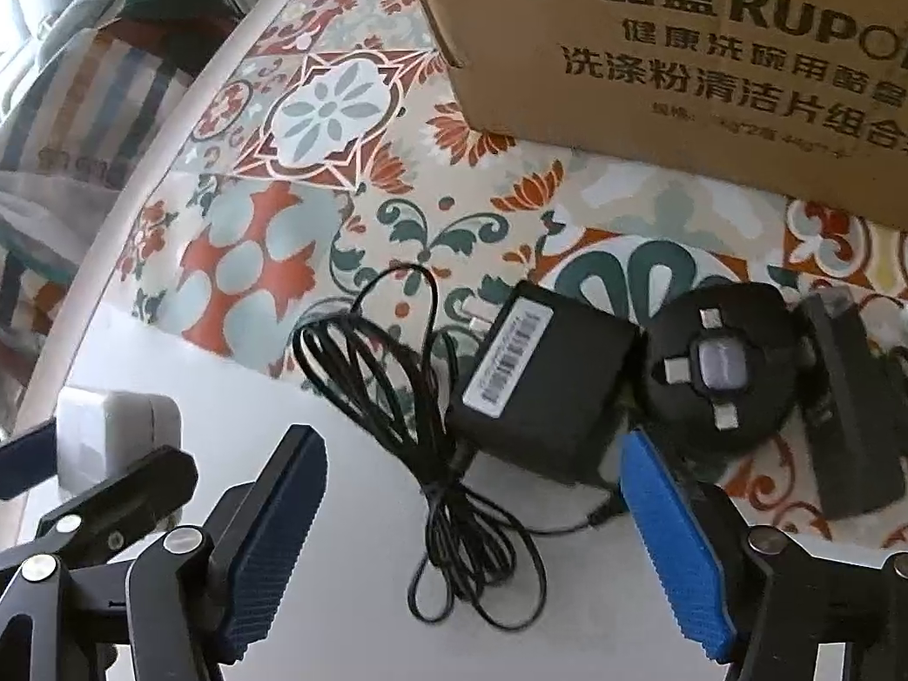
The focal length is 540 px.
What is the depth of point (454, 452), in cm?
15.7
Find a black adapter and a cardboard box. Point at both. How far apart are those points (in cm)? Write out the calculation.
Black adapter: at (542, 394), depth: about 14.9 cm
Cardboard box: at (743, 19), depth: about 12.2 cm
Offset in the image plane: about 11.9 cm
Depth offset = 14.9 - 12.2 = 2.7 cm
Total distance = sqrt(offset in the image plane^2 + depth offset^2) = sqrt(11.9^2 + 2.7^2) = 12.2 cm
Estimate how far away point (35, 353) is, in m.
0.314
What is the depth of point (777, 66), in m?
0.130
